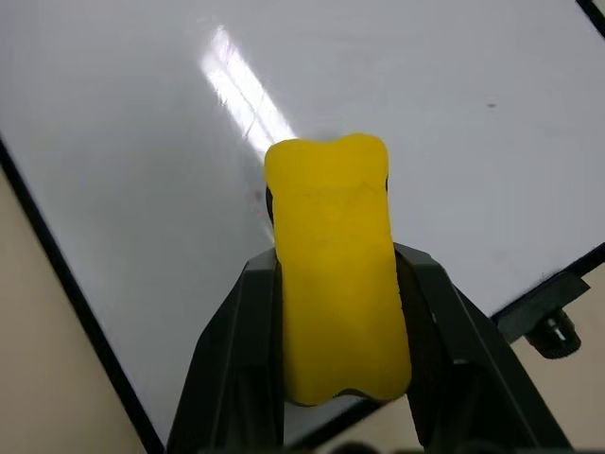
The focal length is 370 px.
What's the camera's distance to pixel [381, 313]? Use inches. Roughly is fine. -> 3 in
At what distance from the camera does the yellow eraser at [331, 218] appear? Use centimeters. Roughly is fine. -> 8 cm
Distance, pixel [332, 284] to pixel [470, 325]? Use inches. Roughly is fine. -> 1 in
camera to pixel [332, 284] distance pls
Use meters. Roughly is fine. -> 0.08 m
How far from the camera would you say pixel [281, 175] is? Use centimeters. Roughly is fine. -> 9 cm
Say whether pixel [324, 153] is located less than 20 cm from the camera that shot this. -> yep
